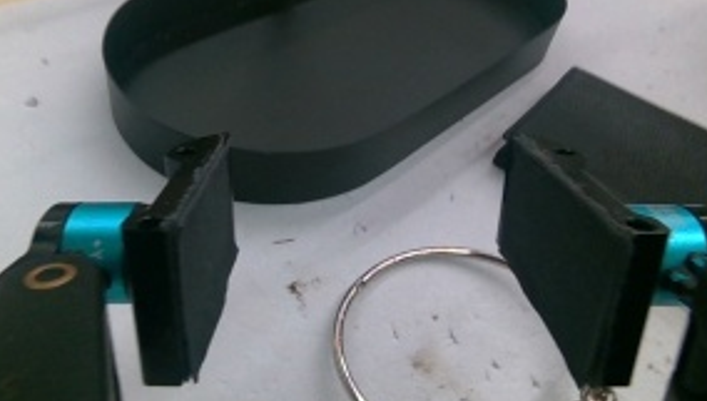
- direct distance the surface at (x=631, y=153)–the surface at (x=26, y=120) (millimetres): 277
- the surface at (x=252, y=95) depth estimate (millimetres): 268
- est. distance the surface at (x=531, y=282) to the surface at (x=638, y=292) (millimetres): 25
